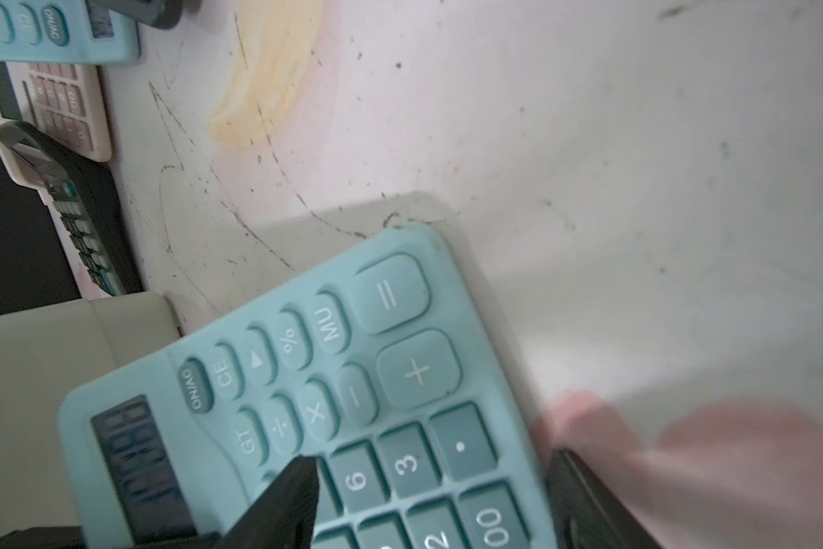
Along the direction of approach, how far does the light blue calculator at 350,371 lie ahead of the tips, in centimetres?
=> Around 1.7 centimetres forward.
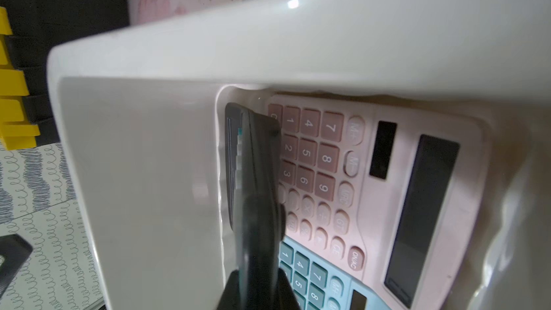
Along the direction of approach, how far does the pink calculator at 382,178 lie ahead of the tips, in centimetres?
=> Around 5.1 centimetres forward.
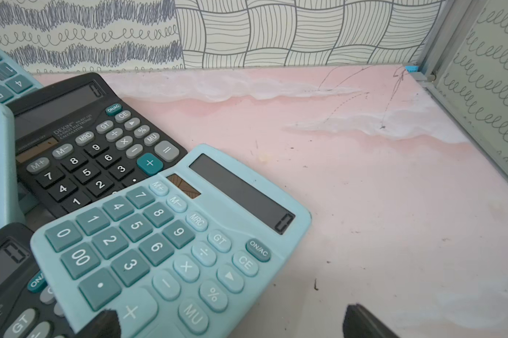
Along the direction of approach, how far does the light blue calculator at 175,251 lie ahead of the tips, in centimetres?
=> Around 5.6 centimetres forward.
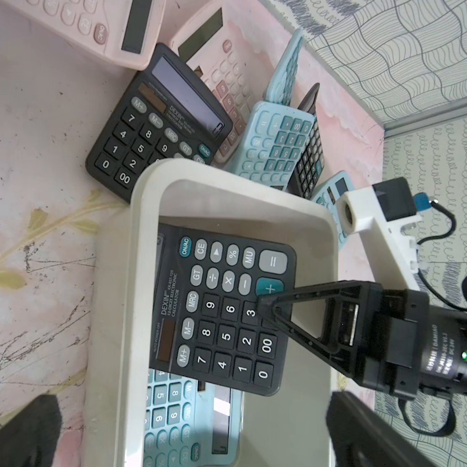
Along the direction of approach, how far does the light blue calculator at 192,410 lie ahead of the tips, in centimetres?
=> Around 14.2 centimetres forward.
